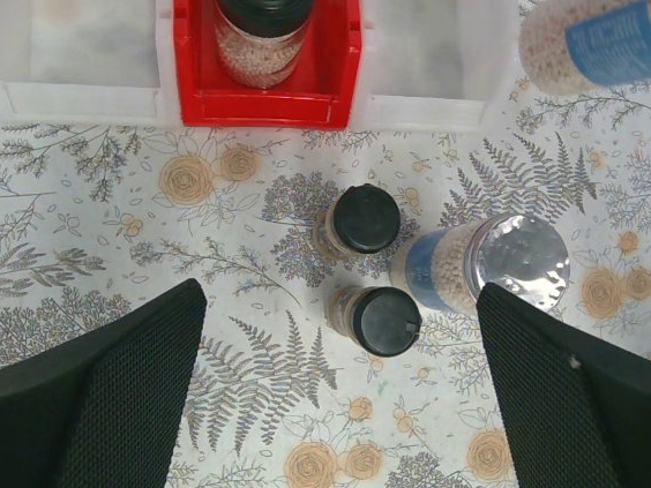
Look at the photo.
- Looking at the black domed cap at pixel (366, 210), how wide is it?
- 40 millimetres
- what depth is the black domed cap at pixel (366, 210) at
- 294 millimetres
